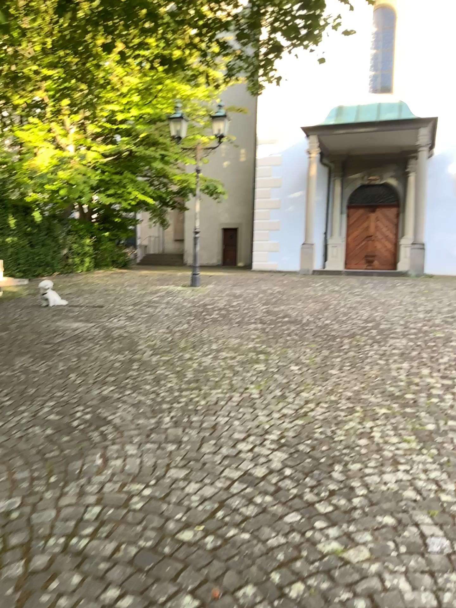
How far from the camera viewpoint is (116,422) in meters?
3.10

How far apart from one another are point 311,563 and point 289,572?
96 mm

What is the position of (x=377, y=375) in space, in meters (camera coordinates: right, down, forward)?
(1.19, 0.62, 3.98)

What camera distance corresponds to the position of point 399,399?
3.42 metres

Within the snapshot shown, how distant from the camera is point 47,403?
3492 millimetres

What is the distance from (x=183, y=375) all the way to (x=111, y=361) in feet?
2.92

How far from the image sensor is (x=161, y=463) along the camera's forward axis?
256 centimetres

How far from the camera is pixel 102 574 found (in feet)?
5.90

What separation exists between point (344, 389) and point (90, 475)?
1.95 metres

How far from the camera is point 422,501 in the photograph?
2164mm

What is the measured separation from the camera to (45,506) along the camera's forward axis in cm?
221

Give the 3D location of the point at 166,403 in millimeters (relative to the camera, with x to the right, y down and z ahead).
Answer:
(-413, 722, 3420)

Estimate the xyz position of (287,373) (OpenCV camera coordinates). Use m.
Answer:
(0.49, 0.61, 4.09)

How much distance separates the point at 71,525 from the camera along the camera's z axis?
208 cm

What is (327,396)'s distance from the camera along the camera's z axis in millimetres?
3516

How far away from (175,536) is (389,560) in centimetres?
80
